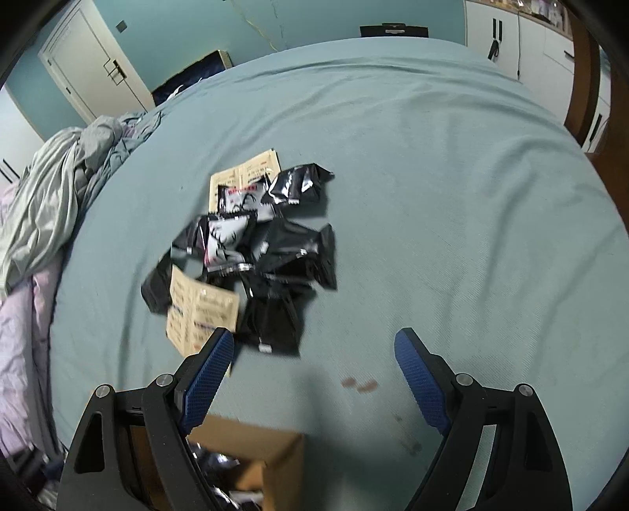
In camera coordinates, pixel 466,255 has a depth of eighteen centimetres.
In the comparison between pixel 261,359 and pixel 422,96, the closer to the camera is pixel 261,359.
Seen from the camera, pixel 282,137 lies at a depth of thirty centimetres.
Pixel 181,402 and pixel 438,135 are thirty-four centimetres apart.
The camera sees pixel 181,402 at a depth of six centimetres.
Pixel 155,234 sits twenty-eight centimetres from the camera.
